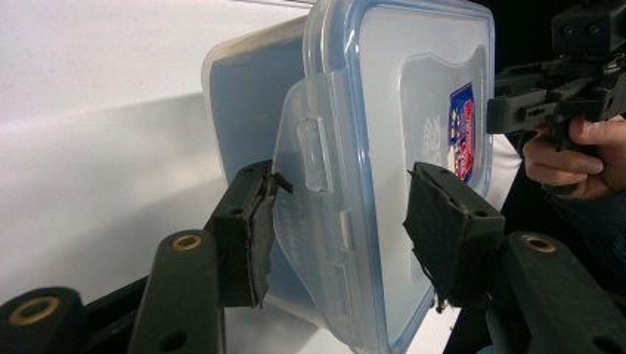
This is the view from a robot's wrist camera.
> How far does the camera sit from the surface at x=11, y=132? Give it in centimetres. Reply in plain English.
The camera is 12.5 centimetres from the surface at x=11, y=132.
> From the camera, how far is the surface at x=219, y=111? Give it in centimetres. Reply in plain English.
14.6 centimetres, roughly.
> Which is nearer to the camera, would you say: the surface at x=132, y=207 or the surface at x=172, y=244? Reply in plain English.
The surface at x=172, y=244 is closest.
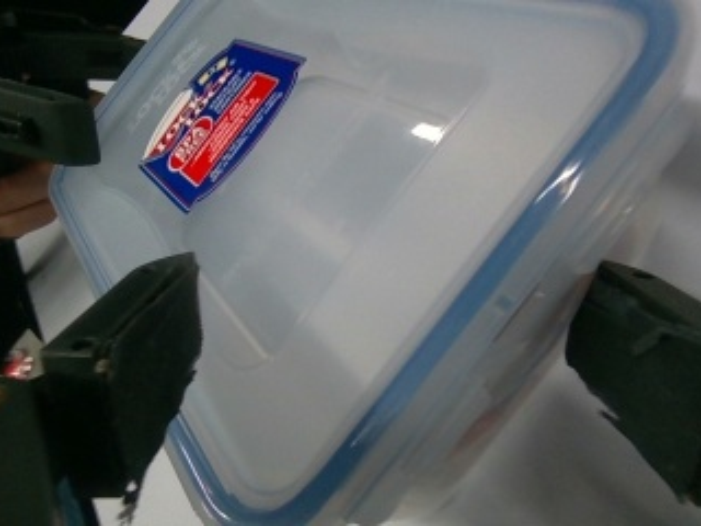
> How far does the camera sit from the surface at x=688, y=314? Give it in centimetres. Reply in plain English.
The camera is 7.3 centimetres from the surface at x=688, y=314.
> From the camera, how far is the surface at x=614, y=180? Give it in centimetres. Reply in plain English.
8.0 centimetres, roughly.
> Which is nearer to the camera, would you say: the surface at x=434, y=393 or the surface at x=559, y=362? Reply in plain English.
The surface at x=434, y=393 is closest.
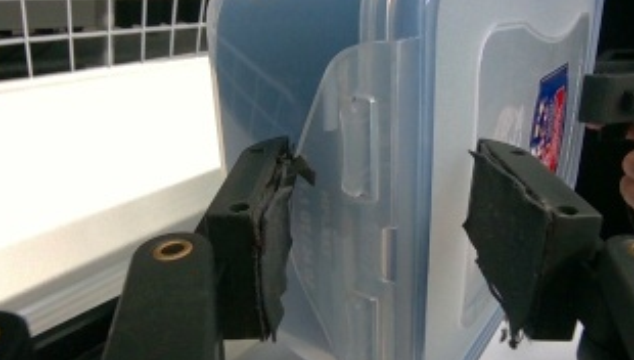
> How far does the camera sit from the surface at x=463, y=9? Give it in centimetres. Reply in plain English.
The camera is 9.6 centimetres from the surface at x=463, y=9.
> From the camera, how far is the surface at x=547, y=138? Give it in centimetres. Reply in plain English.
19.9 centimetres, roughly.
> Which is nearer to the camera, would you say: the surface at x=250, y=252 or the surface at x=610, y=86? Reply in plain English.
The surface at x=250, y=252 is closest.
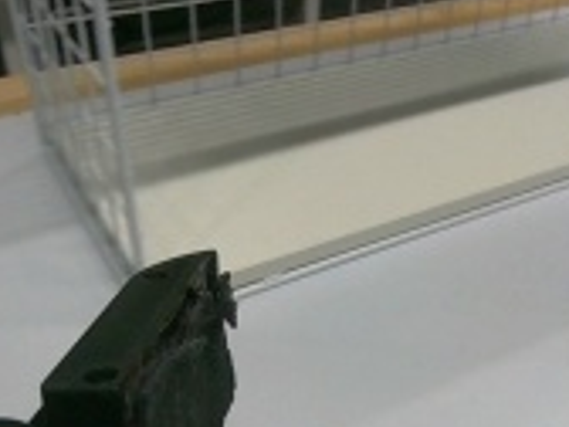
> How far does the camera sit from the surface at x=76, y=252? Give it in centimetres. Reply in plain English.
The camera is 34.4 centimetres from the surface at x=76, y=252.
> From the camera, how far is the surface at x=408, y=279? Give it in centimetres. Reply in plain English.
32.7 centimetres, roughly.
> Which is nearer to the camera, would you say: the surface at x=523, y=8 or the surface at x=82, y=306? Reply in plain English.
The surface at x=82, y=306 is closest.
